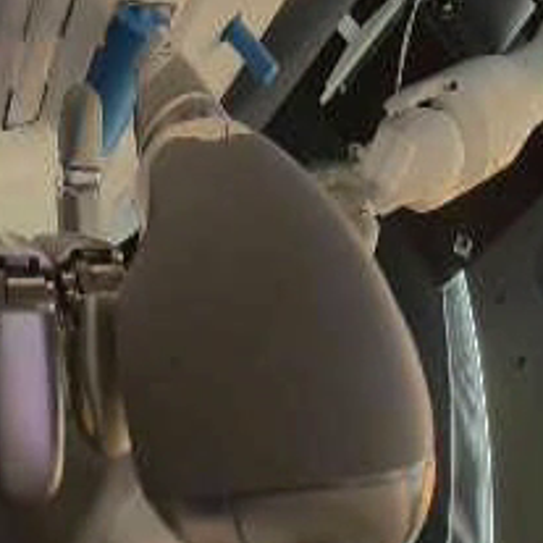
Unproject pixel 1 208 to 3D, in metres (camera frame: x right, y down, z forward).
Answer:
(-0.148, -0.024, 0.154)

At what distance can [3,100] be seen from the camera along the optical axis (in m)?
0.10

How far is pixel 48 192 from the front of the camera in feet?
0.61

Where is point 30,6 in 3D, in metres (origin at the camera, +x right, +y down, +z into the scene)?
(-0.071, -0.066, 0.077)

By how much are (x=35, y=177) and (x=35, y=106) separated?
0.07 m

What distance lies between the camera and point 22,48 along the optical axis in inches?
3.37

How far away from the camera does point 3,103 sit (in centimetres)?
9.9

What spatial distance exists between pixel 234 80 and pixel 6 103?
276mm

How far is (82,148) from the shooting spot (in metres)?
0.11

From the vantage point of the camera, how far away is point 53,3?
0.08 m

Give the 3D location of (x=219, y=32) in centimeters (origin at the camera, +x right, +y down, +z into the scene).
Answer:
(-3.0, -13.2, 22.1)

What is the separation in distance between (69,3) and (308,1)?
0.34m

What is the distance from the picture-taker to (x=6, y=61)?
0.291 ft

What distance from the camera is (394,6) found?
1387 mm

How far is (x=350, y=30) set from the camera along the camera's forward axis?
4.757 ft
